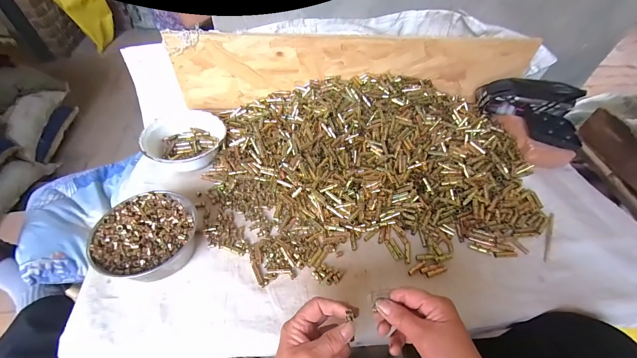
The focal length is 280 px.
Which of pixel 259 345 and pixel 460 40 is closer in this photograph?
pixel 259 345

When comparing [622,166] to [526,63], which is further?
[622,166]

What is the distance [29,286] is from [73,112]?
148.8 cm

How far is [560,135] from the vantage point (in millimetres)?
648

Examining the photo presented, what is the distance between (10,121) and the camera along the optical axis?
1.274 m

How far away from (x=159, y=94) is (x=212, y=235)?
462mm

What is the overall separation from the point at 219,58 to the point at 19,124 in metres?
1.330

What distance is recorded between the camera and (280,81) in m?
0.713

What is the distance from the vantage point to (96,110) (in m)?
1.746

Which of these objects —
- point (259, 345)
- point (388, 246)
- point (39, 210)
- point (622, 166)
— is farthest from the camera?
point (622, 166)

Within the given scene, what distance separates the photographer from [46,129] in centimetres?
145.9

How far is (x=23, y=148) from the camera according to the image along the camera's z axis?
131.9cm

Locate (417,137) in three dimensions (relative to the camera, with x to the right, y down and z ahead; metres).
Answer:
(0.228, -0.095, 0.647)

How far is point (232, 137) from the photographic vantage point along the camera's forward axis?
0.651 meters

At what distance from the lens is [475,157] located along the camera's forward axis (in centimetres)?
61.9

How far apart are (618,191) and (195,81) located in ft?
4.018

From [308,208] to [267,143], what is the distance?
0.191 meters

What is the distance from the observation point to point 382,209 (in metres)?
0.545

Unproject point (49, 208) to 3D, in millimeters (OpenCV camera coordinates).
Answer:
(-662, 73, 690)

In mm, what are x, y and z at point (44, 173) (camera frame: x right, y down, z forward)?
(-1334, -26, 1366)

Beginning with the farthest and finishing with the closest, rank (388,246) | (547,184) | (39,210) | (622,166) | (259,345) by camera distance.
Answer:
(622,166) → (39,210) → (547,184) → (388,246) → (259,345)

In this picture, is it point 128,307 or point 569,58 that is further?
point 569,58

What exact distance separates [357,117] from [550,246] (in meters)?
0.465
